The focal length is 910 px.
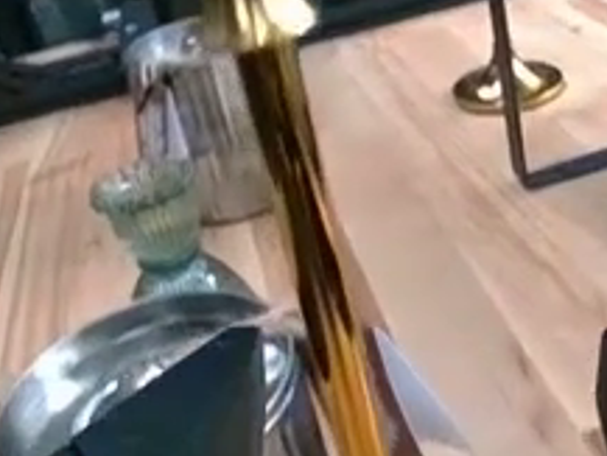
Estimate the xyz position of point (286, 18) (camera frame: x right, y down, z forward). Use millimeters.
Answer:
(-1, -18, 78)

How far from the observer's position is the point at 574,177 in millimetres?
444

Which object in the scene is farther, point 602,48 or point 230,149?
point 602,48

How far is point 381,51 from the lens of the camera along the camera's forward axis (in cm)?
67.0

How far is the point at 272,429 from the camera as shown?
0.207m

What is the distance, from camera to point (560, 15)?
0.649m

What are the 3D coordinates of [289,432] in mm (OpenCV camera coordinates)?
(-3, 47, 213)

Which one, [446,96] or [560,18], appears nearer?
[446,96]

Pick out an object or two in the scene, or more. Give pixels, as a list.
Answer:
- small green glass holder (144, 219)
- tall gold candle stick holder (286, 205)

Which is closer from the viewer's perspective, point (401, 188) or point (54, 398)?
point (54, 398)

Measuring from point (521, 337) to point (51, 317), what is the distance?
0.743 feet

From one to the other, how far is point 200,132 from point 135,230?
0.137m

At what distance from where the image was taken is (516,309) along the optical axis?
0.365 meters

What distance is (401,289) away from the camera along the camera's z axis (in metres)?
0.397

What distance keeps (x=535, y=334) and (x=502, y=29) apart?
0.510ft

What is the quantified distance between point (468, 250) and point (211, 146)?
142 mm

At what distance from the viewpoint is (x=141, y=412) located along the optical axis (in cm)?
8.2

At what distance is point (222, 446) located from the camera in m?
0.084
